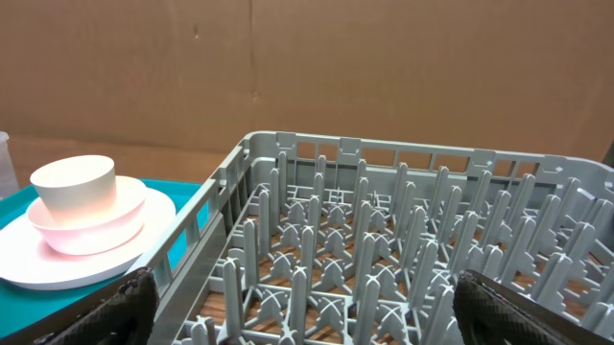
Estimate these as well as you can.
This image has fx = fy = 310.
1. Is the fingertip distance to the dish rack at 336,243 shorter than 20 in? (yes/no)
Yes
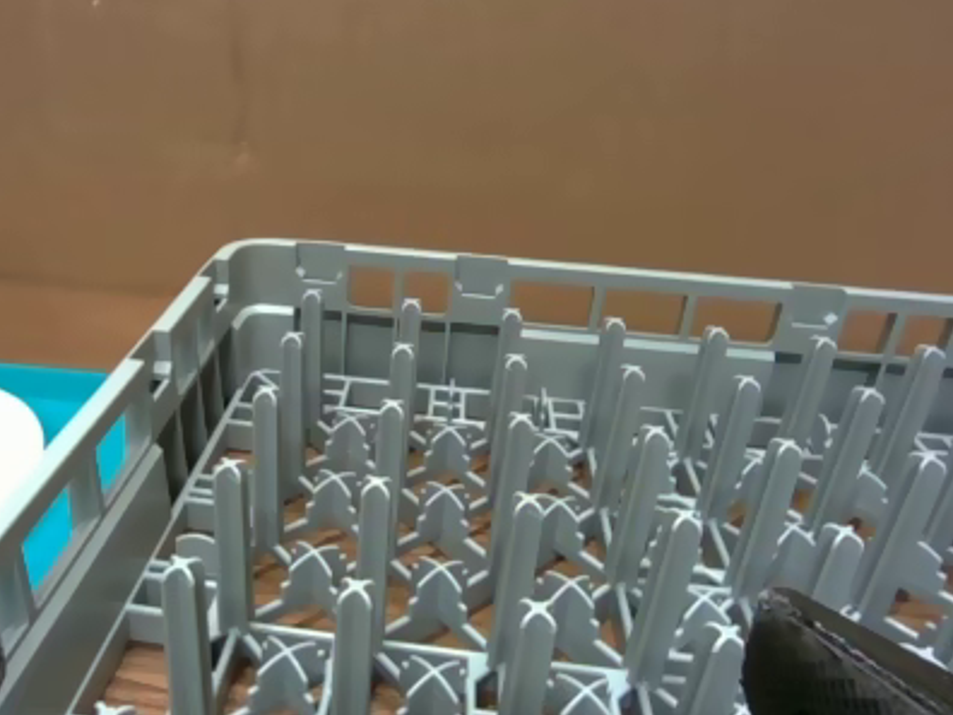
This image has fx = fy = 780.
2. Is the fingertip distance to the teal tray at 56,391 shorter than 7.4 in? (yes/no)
No
